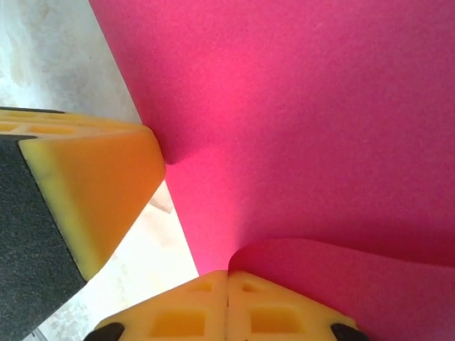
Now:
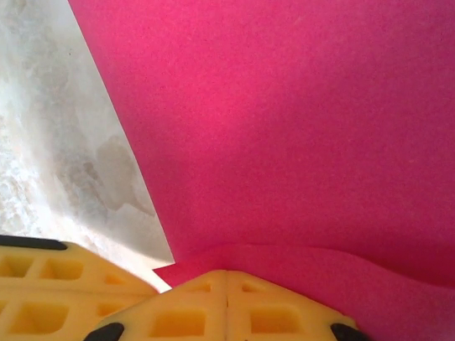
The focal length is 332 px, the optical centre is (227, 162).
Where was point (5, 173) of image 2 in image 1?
hidden
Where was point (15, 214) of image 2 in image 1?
hidden
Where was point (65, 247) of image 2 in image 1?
moved
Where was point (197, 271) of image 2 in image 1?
moved
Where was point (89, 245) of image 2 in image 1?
hidden
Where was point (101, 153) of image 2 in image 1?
hidden
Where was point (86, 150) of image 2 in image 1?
hidden
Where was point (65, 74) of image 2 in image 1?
[85, 77]
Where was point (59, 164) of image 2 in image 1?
hidden
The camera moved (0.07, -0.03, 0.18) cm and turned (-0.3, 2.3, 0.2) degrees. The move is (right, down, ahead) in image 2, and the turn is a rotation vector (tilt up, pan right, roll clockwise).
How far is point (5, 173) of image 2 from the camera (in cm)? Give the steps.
Same point in image 1: hidden, so can't triangulate
Estimated depth ≈ 22.6 cm
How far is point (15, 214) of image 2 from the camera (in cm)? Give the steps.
Same point in image 1: hidden, so can't triangulate
Estimated depth ≈ 24.6 cm
